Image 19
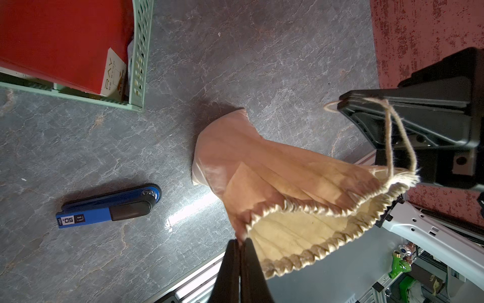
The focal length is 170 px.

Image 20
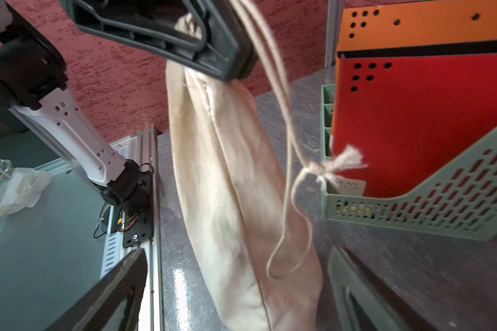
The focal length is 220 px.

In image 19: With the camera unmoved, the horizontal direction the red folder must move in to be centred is right.
